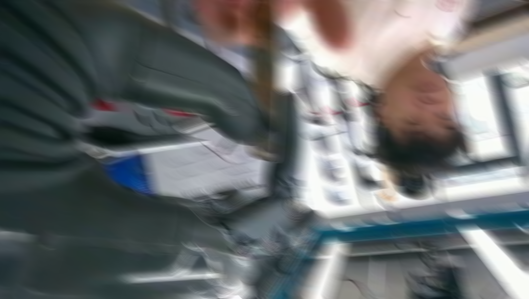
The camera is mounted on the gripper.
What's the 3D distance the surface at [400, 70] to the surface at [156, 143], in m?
0.867

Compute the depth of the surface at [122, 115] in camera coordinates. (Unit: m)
1.066

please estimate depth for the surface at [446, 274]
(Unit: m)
1.600

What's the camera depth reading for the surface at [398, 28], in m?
0.603

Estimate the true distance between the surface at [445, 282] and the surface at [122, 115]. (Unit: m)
1.968

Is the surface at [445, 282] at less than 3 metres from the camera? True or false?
True

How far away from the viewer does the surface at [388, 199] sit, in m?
1.616

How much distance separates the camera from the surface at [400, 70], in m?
0.649

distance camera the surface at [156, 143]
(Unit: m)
1.051

